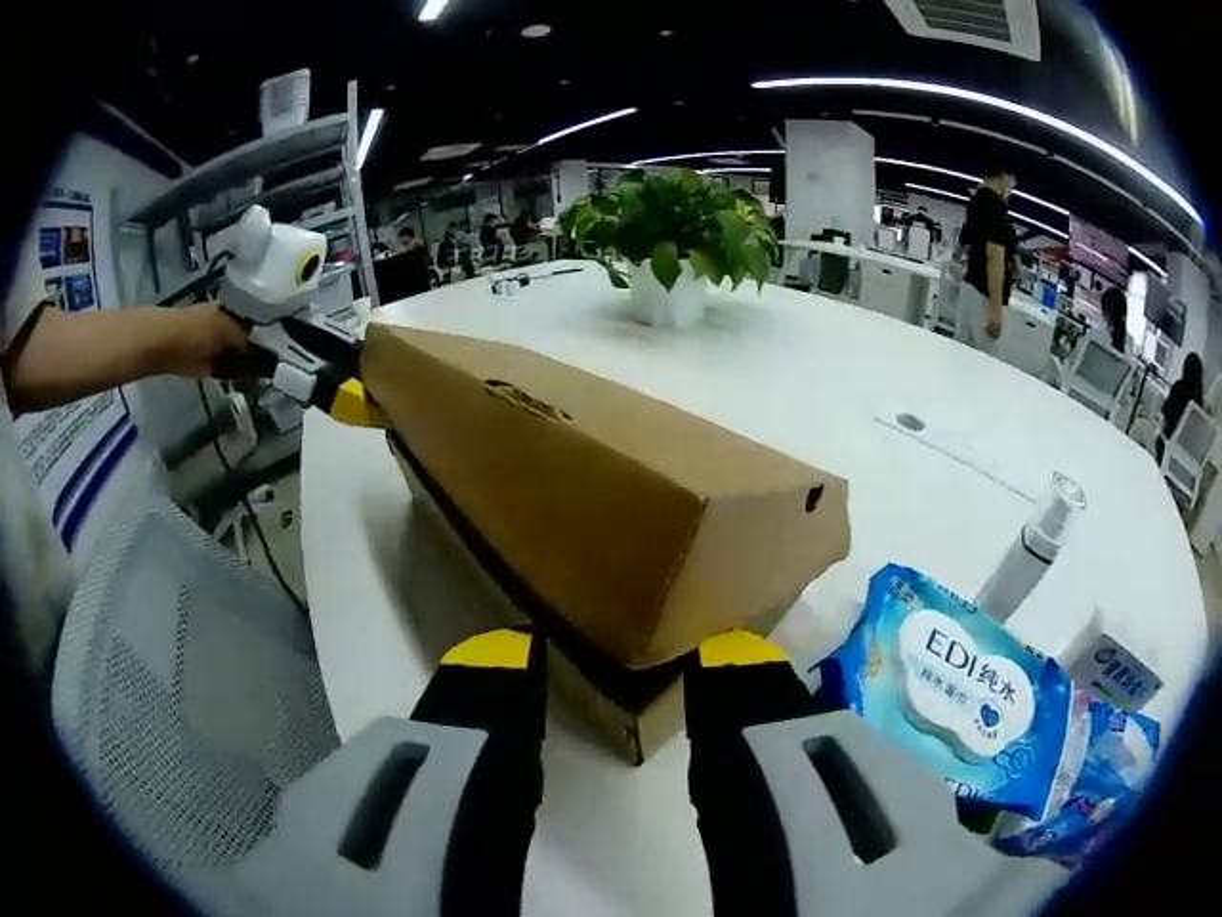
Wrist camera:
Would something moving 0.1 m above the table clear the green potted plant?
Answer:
no
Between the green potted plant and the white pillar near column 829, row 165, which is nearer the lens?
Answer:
the green potted plant
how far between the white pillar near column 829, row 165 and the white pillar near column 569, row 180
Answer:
roughly 4.045 m
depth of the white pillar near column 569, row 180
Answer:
roughly 5.522 m
